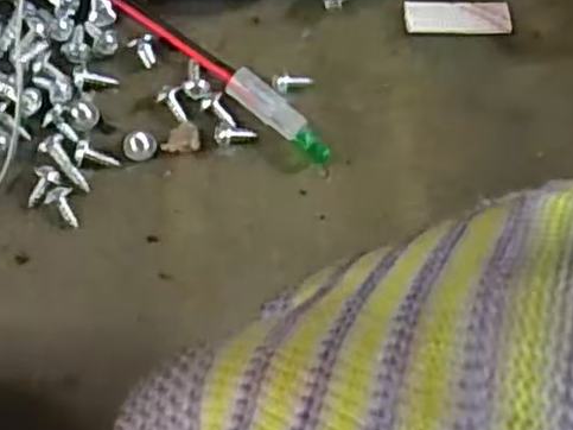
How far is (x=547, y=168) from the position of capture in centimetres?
18.1

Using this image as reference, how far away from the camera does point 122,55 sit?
0.175 m

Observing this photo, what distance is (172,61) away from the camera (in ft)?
0.577

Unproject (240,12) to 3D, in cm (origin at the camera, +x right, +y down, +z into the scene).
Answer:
(-1.1, -4.6, 18.0)

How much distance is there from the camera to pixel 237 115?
17.3 centimetres

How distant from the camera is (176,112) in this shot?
17.1 centimetres

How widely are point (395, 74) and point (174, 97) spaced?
0.051 metres

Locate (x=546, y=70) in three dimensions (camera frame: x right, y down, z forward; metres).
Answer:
(0.061, -0.034, 0.185)

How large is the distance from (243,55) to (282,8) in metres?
0.014

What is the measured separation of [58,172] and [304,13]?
0.216 ft

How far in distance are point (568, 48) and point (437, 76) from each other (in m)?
0.033

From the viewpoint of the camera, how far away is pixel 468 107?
7.15 inches

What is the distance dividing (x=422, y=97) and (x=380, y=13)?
22 millimetres

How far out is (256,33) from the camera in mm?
179

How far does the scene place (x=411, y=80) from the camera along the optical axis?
7.07 inches

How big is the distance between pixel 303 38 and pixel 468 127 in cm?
4.3

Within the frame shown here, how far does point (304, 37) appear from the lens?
0.179 meters

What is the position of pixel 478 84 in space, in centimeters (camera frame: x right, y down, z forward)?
(4.5, -3.0, 18.2)
